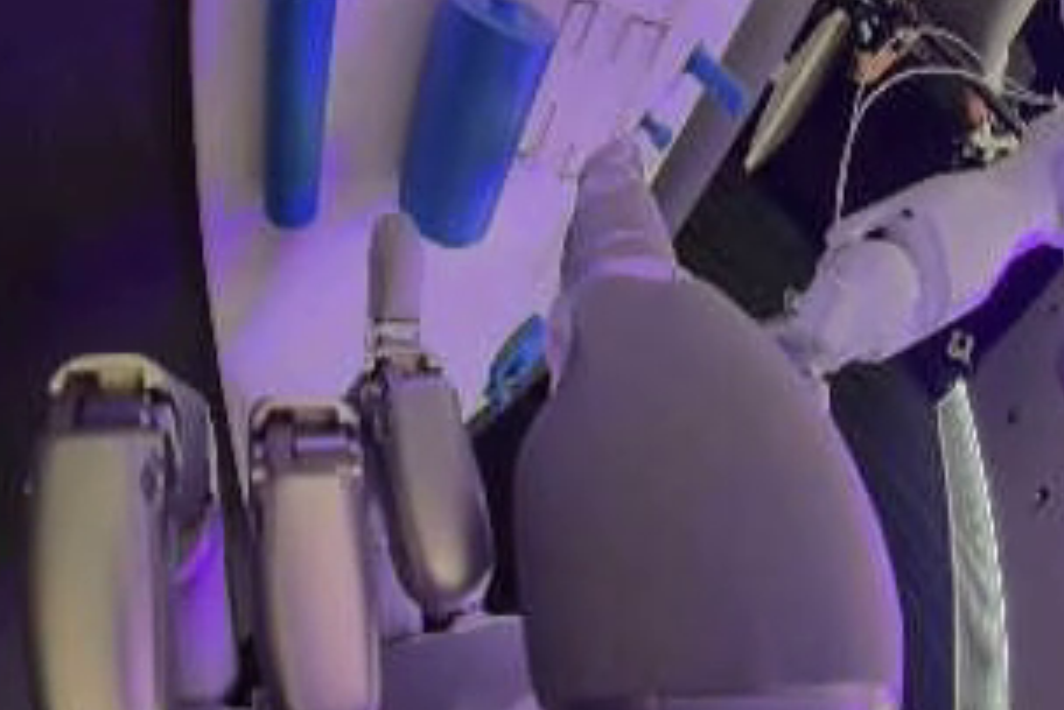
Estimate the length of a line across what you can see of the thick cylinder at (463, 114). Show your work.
Real size ≈ 3.0 cm
Edges: (415, 99), (521, 134)
Size in the image = √((521 - 415)² + (134 - 99)²) = 112 px
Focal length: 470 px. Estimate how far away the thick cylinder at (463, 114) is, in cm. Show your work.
Depth = focal length · real size / size in the image = 470 · 3.0 / 112 = 12.6 cm
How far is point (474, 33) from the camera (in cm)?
10.3
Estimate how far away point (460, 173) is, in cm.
12.8
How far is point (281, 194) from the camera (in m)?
0.10
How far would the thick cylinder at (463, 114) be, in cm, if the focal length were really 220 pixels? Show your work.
Depth = focal length · real size / size in the image = 220 · 3.0 / 112 = 5.9 cm
